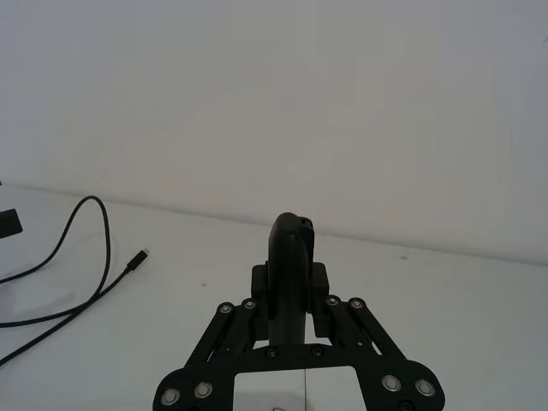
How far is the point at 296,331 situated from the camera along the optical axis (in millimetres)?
159

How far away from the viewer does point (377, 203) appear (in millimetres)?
542

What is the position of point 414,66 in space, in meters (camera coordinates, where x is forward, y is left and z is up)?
(0.436, -0.182, 0.182)

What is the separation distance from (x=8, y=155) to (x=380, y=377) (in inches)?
30.38

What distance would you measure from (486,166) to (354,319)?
1.464 feet

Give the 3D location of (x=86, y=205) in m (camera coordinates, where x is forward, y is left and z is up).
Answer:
(0.595, 0.336, 0.001)

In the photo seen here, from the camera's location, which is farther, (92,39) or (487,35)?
(92,39)

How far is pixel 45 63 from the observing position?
0.53 m

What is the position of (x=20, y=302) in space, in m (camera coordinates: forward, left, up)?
(0.410, 0.313, -0.120)

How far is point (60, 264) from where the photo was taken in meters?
0.47

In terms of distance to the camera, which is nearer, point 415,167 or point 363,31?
point 363,31

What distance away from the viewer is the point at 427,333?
0.40 m

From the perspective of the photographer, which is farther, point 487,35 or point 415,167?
point 415,167

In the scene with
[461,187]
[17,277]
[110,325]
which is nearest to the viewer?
[110,325]

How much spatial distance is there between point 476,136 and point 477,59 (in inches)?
4.01

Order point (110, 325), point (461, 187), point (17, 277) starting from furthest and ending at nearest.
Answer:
point (461, 187), point (17, 277), point (110, 325)

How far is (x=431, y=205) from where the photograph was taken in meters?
0.53

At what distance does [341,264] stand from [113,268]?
0.32 m

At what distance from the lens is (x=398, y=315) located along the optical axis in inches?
16.57

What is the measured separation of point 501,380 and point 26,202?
0.75 m

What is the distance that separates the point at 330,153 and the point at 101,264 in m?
0.37

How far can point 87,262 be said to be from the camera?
475 millimetres

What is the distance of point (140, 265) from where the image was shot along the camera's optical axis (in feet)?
1.55
